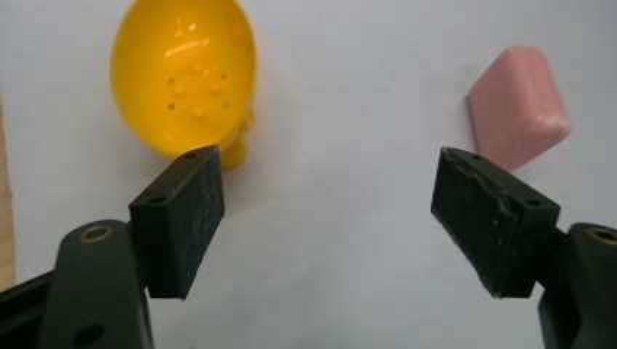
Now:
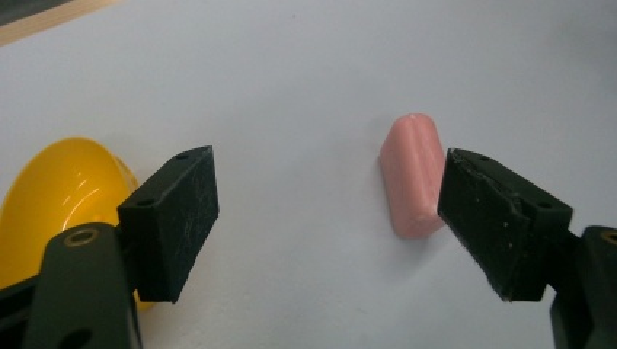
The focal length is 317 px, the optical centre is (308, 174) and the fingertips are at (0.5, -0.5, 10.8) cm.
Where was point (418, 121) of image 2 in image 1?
[529, 51]
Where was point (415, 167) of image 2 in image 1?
[527, 87]
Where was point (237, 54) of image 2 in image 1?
out of view
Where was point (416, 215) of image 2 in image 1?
[525, 128]
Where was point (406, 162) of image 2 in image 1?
[515, 83]
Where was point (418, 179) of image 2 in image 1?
[530, 96]
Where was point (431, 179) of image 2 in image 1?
[545, 98]
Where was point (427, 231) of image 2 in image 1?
[533, 150]
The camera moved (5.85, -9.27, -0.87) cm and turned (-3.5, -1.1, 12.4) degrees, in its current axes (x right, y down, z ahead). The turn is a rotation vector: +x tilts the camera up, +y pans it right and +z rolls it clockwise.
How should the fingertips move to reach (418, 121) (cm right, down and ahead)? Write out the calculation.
Same point in image 1: (529, 51)
Lens distortion: small
Corrected for the turn = (529, 51) rotated by (3.5, 1.1, -12.4) degrees = (510, -21)
Shift in y = -21 - 121 = -142 px
Pixels from centre = -21 - 174 = -195 px
Depth = (focal length * move down - pixels from centre * move ahead) / shift = (317 * (-9.27) - (-195) * (-0.87)) / (-142) = (-2938.59 - 169.65) / (-142) = -3108.24 / (-142) = 21.9 cm
Right of the camera = (x - centre x) * depth / focal length = (418 - 308) * 21.9 / 317 = 7.6 cm
Down from the camera = (y - centre y) * depth / focal length = (121 - 174) * 21.9 / 317 = -3.7 cm
Offset = (right, down, depth) - fingertips = (7.6, -3.7, 21.9) - (0.5, -0.5, 10.8) = (7.1, -3.2, 11.1) cm
Between the fingers? no
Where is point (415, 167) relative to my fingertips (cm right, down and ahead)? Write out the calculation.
Same point in image 1: (527, 87)
Lens distortion: small
Corrected for the turn = (527, 87) rotated by (3.5, 1.1, -12.4) degrees = (514, 17)
Shift in y = 17 - 167 = -150 px
Pixels from centre = 17 - 174 = -157 px
Depth = (focal length * move down - pixels from centre * move ahead) / shift = (317 * (-9.27) - (-157) * (-0.87)) / (-150) = (-2938.59 - 136.59) / (-150) = -3075.18 / (-150) = 20.5 cm
Right of the camera = (x - centre x) * depth / focal length = (415 - 308) * 20.5 / 317 = 6.9 cm
Down from the camera = (y - centre y) * depth / focal length = (167 - 174) * 20.5 / 317 = -0.5 cm
Offset = (right, down, depth) - fingertips = (6.9, -0.5, 20.5) - (0.5, -0.5, 10.8) = (6.4, 0.0, 9.7) cm
Between the fingers? no
